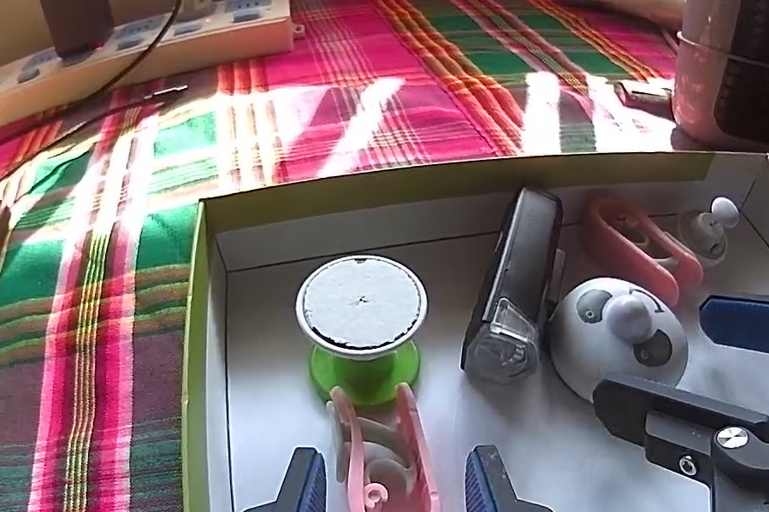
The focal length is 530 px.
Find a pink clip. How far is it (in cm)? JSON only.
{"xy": [392, 493], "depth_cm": 12.2}
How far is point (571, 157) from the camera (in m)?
0.174
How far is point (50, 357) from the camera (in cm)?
16.3
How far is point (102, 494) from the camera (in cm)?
13.3
